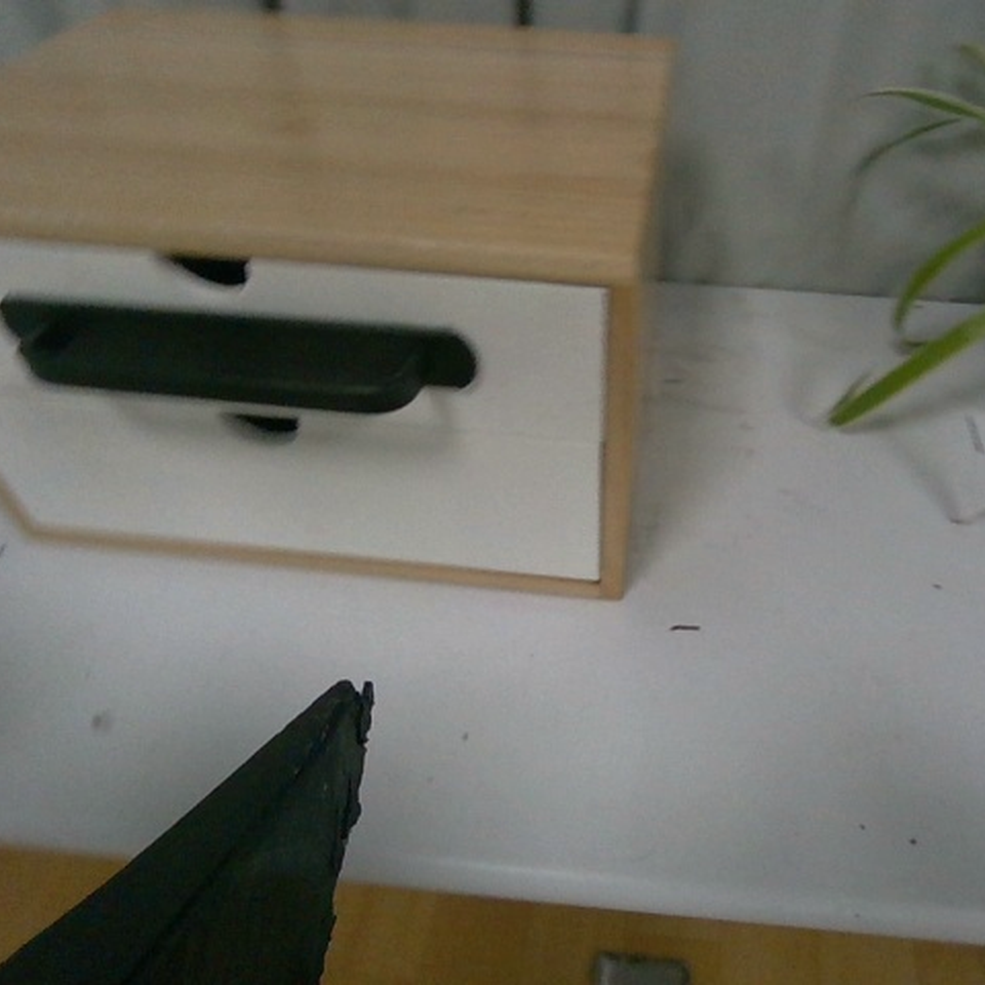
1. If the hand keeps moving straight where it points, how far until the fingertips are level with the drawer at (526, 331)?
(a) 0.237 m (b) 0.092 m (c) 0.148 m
(a) 0.237 m
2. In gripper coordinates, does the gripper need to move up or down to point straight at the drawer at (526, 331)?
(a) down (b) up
(a) down
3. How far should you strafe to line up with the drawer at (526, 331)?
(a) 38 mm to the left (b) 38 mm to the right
(a) 38 mm to the left
